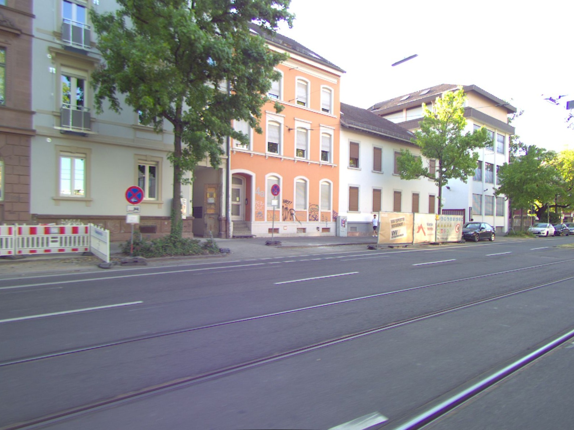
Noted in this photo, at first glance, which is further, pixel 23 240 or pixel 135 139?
pixel 135 139

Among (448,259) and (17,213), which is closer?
(448,259)

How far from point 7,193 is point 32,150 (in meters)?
1.91

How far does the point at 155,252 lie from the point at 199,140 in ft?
13.5

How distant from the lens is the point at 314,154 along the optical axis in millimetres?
24463

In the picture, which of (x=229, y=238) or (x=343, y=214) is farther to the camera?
(x=343, y=214)

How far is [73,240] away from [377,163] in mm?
22191

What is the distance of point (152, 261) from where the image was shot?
38.5 ft

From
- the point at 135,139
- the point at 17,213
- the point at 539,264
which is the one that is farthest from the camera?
the point at 135,139

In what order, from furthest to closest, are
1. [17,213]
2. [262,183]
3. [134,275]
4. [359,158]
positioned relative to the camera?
[359,158] → [262,183] → [17,213] → [134,275]

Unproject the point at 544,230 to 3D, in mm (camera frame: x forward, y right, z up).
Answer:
(38825, 27840, -1578)

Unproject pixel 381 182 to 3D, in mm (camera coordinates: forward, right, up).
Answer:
(29323, 7825, 2543)

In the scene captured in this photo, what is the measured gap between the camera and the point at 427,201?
34.0 metres

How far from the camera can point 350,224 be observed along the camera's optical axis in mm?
27035

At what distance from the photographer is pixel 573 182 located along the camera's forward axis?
1987 inches

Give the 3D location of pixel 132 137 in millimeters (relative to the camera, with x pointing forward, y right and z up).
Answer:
(16738, -7387, 3569)

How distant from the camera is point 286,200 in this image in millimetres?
22885

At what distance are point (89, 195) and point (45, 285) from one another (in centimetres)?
917

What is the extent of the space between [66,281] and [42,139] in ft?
31.3

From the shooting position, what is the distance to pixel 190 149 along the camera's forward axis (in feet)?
50.3

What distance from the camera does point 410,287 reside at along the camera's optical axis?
7755mm

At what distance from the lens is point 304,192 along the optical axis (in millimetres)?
23963

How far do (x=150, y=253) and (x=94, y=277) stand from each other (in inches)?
144
